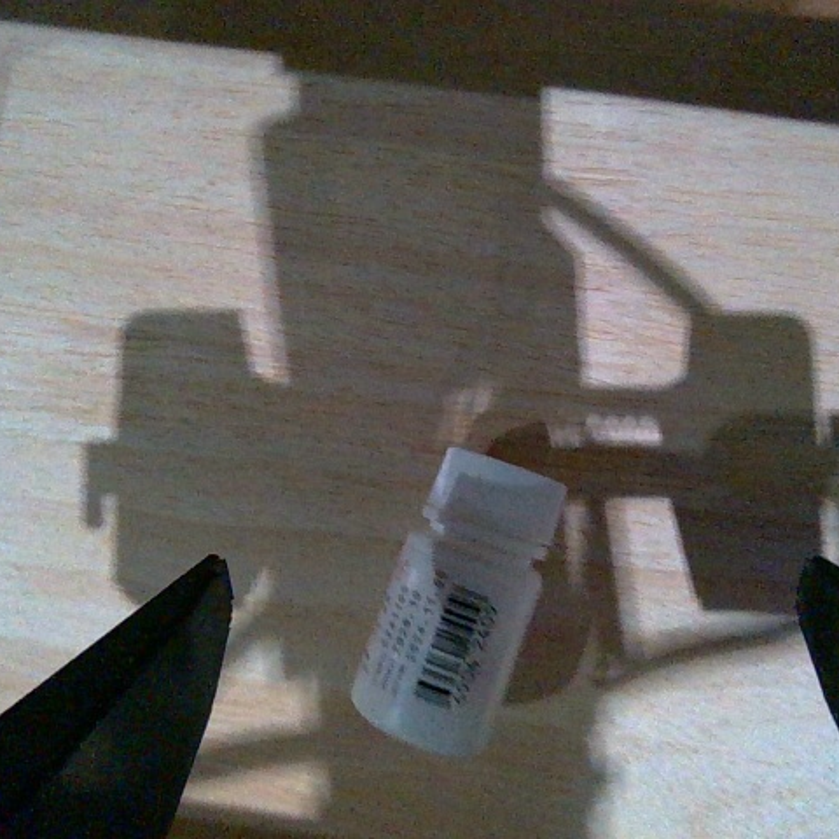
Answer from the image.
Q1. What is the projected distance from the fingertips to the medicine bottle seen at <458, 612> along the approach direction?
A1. 0.015 m

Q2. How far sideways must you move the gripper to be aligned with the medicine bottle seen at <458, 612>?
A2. 0.007 m left

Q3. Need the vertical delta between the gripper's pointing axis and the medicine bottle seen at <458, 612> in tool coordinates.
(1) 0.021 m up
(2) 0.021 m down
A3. 2

